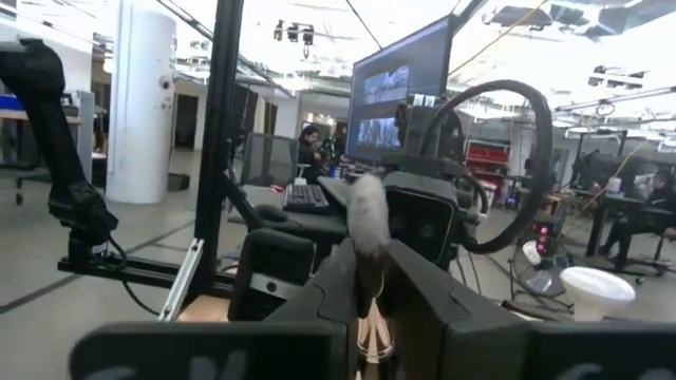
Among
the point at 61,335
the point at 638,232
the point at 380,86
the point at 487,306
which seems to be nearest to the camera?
the point at 487,306

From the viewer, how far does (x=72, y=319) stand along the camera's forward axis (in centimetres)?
181.1

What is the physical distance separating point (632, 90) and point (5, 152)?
21.491ft

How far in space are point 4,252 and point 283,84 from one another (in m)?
3.390

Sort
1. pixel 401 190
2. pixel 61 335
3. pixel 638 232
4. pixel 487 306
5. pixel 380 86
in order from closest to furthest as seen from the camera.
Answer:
pixel 487 306 → pixel 401 190 → pixel 380 86 → pixel 61 335 → pixel 638 232

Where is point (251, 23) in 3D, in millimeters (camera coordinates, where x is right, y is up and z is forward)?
(-1157, 2240, 4535)

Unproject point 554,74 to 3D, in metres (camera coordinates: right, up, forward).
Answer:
(2.575, 1.408, 4.064)

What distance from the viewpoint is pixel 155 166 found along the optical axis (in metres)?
3.823

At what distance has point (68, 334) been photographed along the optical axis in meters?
1.697

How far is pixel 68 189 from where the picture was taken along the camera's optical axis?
566mm

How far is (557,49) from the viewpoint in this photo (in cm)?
397.6

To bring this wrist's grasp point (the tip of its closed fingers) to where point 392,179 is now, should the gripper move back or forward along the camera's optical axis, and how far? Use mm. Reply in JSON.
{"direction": "forward", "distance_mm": 100}

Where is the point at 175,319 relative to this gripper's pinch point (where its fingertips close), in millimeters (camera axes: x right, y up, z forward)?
(-271, -185, 435)

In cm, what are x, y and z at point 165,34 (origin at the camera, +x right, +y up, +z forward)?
(-184.6, 167.8, 361.3)

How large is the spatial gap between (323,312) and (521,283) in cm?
347.4

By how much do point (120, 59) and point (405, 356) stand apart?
434.2 centimetres

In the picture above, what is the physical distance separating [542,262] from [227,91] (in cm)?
348.9

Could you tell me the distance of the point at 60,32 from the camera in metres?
4.016

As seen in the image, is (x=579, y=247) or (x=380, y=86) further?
(x=579, y=247)

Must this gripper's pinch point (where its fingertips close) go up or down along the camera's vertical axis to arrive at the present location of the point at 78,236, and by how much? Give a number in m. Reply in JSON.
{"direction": "down", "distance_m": 0.065}

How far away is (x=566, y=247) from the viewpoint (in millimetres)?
3821

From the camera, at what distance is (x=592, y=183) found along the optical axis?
378.1cm

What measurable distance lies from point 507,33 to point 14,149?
5.200 meters

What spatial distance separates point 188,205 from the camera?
4.132 metres

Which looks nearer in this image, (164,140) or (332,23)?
(164,140)

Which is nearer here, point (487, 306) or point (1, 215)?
point (487, 306)

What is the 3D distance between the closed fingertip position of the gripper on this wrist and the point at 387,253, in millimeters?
16
